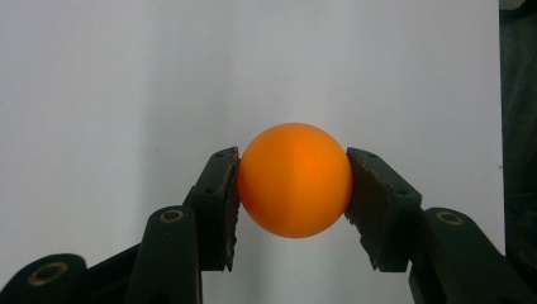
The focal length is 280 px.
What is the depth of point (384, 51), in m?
0.211
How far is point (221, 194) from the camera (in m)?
0.067
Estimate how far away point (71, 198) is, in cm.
23.9
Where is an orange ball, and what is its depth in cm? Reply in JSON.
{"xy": [293, 174], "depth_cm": 7.5}
